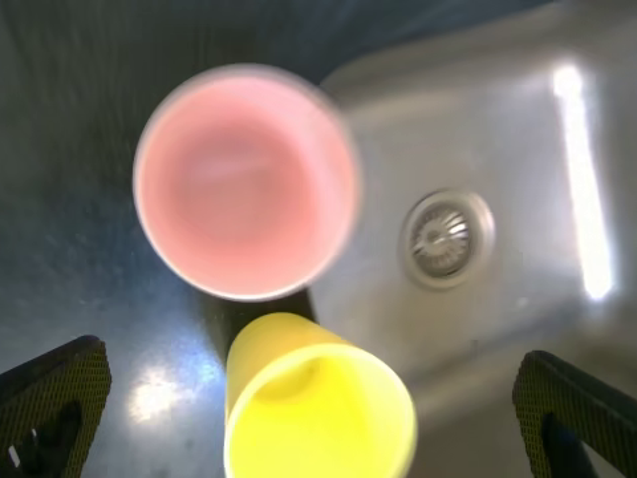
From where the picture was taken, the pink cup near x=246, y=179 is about 211 millimeters away.
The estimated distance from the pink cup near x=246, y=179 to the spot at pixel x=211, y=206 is 22 millimeters.
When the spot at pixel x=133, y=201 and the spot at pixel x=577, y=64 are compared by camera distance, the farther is the spot at pixel x=577, y=64.
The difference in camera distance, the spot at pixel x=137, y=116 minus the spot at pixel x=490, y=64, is -73 millimeters.
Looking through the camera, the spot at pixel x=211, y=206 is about 205 millimeters away.
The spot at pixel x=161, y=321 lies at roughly 204 millimeters from the camera.
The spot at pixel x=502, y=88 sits 277 millimeters from the camera.
